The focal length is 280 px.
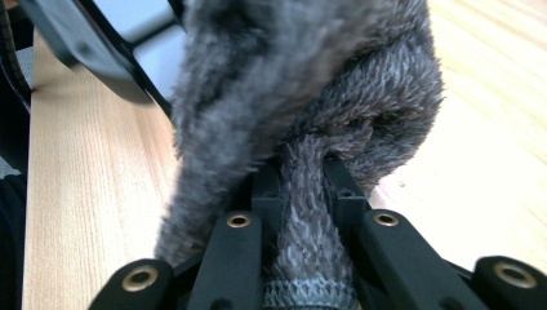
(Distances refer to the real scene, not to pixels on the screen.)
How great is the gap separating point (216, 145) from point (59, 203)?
17.7cm

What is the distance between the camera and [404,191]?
186 millimetres

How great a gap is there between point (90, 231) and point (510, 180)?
27.8 centimetres

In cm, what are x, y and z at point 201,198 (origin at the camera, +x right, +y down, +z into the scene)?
(-2.1, 1.3, 8.4)

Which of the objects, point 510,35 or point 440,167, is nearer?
point 440,167

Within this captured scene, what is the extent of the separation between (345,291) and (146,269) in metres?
0.05

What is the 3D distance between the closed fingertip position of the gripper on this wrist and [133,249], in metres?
0.12

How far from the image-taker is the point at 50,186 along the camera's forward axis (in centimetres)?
19.8

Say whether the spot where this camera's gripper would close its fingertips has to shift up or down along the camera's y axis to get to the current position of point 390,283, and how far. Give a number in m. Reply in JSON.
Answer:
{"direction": "down", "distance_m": 0.018}

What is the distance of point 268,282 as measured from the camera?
6.9cm

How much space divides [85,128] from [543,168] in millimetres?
343

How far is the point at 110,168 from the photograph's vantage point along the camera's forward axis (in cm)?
20.5

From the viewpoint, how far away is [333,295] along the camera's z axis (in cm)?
6.6

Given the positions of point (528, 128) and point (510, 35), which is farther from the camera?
point (510, 35)

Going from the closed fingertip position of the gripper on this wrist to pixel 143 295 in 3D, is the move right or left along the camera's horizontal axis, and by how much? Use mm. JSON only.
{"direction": "left", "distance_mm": 33}

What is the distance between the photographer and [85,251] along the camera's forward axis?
17.1 cm

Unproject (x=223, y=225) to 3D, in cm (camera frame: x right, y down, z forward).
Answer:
(-1.2, 1.7, 6.9)

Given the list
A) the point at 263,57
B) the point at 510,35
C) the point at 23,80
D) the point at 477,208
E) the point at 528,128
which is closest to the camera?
the point at 263,57

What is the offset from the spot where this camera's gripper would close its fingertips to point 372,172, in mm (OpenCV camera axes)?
(34, 1, 9)

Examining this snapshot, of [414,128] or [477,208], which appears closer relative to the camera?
[414,128]

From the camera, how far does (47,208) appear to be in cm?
18.8

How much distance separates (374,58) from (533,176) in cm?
18.9

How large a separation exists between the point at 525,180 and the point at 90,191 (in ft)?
0.98

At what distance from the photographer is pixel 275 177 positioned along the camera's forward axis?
85 millimetres

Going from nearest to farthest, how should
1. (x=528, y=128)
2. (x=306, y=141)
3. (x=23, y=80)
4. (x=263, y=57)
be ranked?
(x=263, y=57), (x=306, y=141), (x=528, y=128), (x=23, y=80)

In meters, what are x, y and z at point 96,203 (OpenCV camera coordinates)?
(-0.120, 0.033, 0.189)

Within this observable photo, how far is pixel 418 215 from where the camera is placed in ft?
0.58
